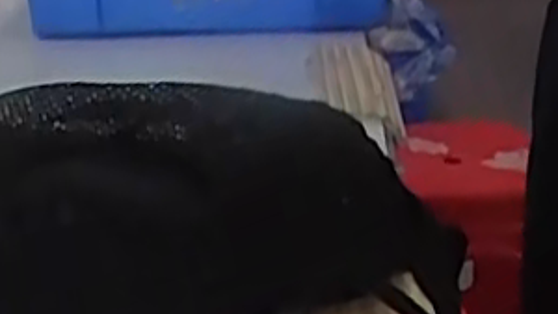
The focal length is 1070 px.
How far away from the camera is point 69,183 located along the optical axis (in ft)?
1.58

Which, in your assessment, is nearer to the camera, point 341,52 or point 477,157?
point 341,52

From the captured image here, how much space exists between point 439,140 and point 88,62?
72.3 centimetres

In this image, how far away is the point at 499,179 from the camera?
1.54 meters

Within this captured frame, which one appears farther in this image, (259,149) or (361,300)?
(361,300)

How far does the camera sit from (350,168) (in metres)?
0.49

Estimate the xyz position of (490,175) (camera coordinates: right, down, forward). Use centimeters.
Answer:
(30.4, 2.7, 156.2)

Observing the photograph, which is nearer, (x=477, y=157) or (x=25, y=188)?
(x=25, y=188)

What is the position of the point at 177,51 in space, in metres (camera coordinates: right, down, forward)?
(-0.096, -0.100, 1.005)

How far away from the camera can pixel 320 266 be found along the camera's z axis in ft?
1.65

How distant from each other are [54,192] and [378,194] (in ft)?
0.50

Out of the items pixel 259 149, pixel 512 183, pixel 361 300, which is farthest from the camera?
pixel 512 183

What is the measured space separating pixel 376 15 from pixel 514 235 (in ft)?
1.89

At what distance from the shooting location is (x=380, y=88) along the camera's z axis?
2.790 feet

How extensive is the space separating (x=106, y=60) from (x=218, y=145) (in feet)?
2.08

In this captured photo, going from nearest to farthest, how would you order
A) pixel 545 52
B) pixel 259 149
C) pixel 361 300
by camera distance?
1. pixel 259 149
2. pixel 361 300
3. pixel 545 52

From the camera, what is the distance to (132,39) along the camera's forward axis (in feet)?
3.44

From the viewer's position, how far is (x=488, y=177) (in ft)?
5.13

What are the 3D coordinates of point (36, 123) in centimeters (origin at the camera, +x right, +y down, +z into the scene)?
(-11.9, -1.6, 51.8)

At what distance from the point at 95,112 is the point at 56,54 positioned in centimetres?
52.3

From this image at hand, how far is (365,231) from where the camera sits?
512mm

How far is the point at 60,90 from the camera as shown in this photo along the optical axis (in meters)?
0.53

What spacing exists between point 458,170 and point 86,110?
3.695 feet
